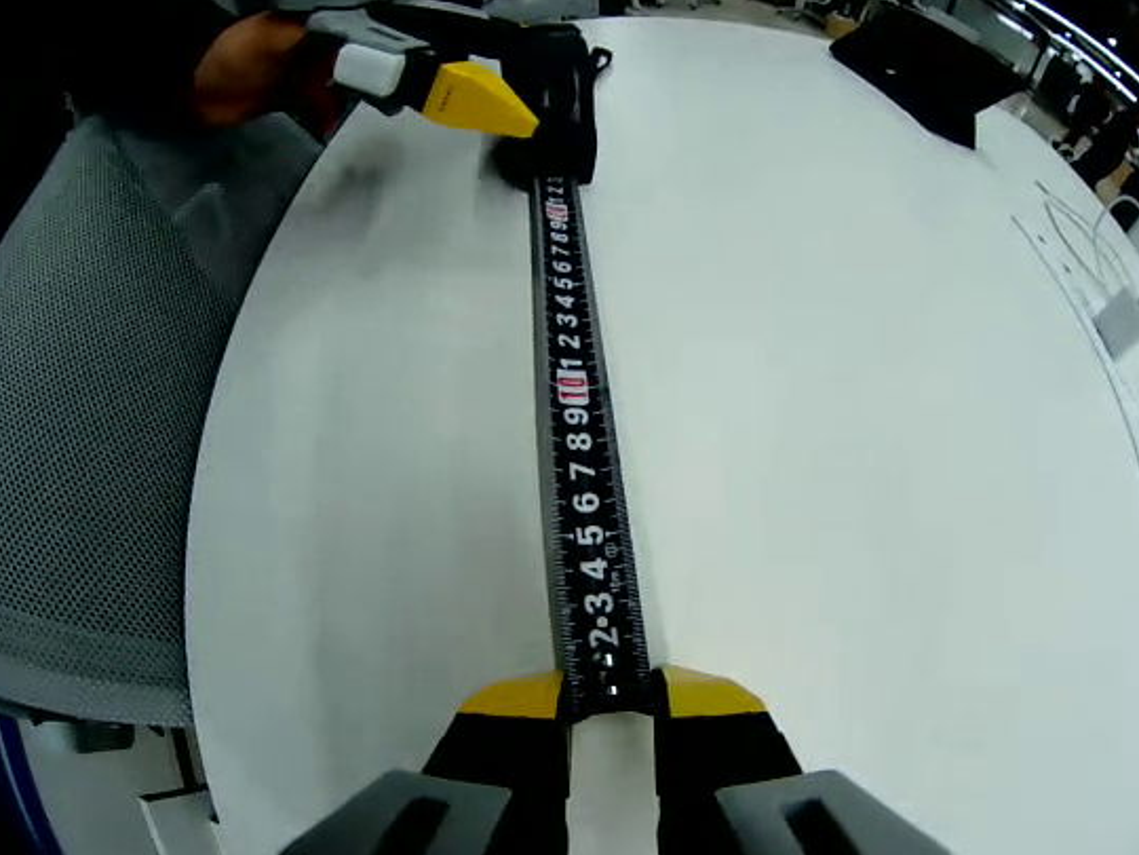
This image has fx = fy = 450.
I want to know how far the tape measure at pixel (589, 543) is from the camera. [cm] That's 12 cm.
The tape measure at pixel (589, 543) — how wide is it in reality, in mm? Approximately 23 mm.
